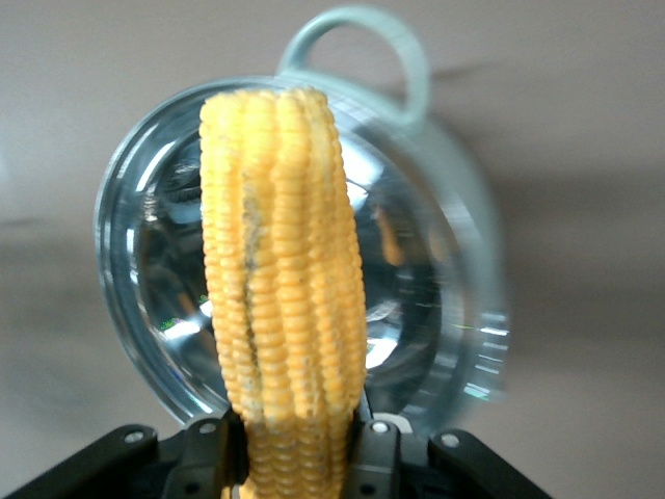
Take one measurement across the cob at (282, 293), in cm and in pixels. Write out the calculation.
Physical size ≈ 4.5 cm
Opposite edges: (211, 302), (361, 285)
Apparent size = √((361 - 211)² + (302 - 285)²) = 151 px
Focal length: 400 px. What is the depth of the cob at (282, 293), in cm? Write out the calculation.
Depth = focal length · physical size / apparent size = 400 · 4.5 / 151 = 11.9 cm
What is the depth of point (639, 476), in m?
0.31
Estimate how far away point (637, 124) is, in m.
0.24
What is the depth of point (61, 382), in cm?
54.1
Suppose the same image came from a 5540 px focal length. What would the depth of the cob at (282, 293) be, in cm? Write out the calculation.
Depth = focal length · physical size / apparent size = 5540 · 4.5 / 151 = 165.1 cm
